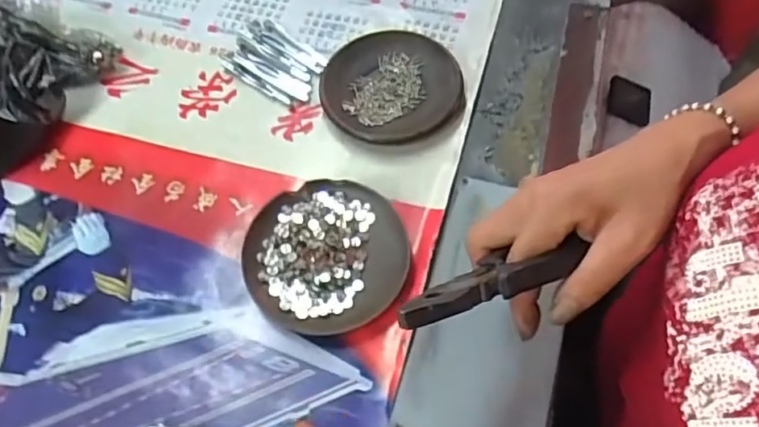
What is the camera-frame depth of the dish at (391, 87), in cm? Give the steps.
Opposite edges: (318, 87), (464, 88)
Actual size parallel to the image plane ≈ 12.0 cm
Size in pixels = √((464 − 318)² + (88 − 87)²) = 146 px
Focal length ≈ 590 px
Depth = focal length × actual size / size in pixels = 590 × 12.0 / 146 = 48.5 cm
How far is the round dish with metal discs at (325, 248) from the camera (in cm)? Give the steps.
Opposite edges: (241, 257), (410, 257)
Actual size parallel to the image plane ≈ 12.2 cm
Size in pixels = 410 − 241 = 169 px
Depth = focal length × actual size / size in pixels = 590 × 12.2 / 169 = 42.6 cm
